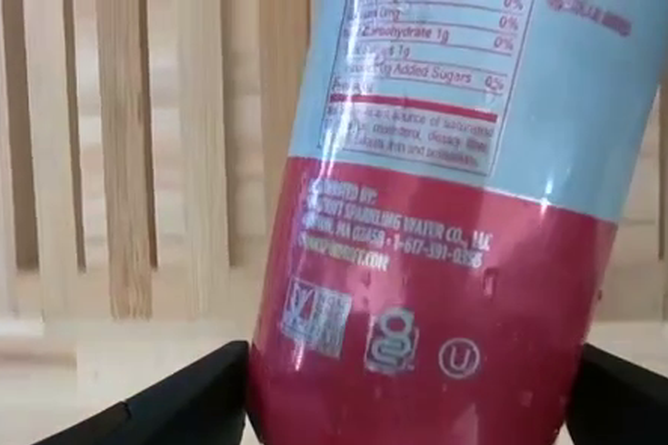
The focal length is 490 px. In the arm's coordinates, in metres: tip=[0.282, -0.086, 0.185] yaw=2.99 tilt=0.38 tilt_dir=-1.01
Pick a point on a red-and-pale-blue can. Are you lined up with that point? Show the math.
Red-and-pale-blue can: pixel (450, 258)
Spot straight below the gripper: (408, 356)
Error right in the picture: about 0.011 m
Error up in the picture: about 0.024 m
Picture right, in the arm's axes = (cos(yaw), sin(yaw)) = (cos(2.99), sin(2.99)) = (-0.989, 0.151)
Picture up, in the arm's axes = (-sin(yaw), cos(yaw)) = (-0.151, -0.989)
Move = error right * picture right + error up * picture up = 0.011 * (-0.989, 0.151) + 0.024 * (-0.151, -0.989) = (-0.015, -0.022) m
New position = tip + move = (0.282, -0.086) + (-0.015, -0.022) = (0.267, -0.108) m
Distance to move = sqrt((-0.015)^2 + (-0.022)^2) = 0.027 m
Lined up (within 0.02 m)? 0.027 >= 0.02, so no
